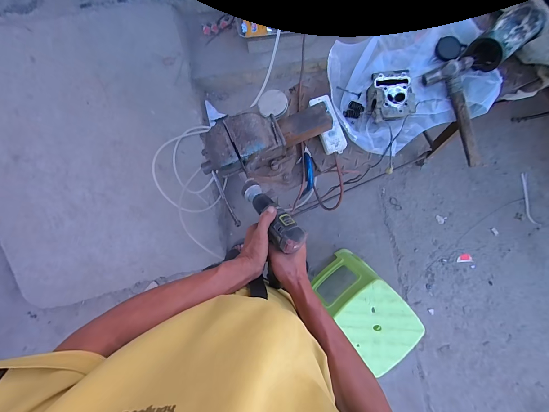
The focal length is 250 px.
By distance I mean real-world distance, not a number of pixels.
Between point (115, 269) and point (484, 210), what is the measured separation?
6.267 feet

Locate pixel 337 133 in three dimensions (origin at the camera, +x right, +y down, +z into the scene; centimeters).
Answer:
(17.5, -20.1, 69.5)

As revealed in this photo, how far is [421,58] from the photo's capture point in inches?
27.79

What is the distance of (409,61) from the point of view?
713 mm

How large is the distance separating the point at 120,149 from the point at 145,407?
48.91 inches

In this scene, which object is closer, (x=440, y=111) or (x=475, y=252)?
(x=440, y=111)

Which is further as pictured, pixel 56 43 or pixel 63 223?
pixel 63 223

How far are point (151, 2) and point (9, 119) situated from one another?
0.804 metres

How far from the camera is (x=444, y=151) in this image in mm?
1262

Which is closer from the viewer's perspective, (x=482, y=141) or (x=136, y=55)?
(x=136, y=55)

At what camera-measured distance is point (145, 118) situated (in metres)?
1.162

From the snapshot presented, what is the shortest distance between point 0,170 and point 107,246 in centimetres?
56.4

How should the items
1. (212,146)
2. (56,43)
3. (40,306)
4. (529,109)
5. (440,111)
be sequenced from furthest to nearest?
1. (40,306)
2. (529,109)
3. (56,43)
4. (440,111)
5. (212,146)

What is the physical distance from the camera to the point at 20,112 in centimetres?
110.1

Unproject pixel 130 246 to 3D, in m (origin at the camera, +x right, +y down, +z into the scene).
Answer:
(-0.729, 0.203, 1.272)

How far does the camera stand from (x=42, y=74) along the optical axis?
106.9 cm

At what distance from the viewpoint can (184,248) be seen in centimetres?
131.4

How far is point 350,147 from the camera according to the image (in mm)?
716

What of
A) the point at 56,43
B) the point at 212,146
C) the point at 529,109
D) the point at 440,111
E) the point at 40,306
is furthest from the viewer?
the point at 40,306

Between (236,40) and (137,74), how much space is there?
47.2cm

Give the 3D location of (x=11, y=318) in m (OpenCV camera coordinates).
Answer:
(-1.385, 0.592, 1.323)

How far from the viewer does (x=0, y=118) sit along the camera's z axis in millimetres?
1094

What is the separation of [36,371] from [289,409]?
24.4cm
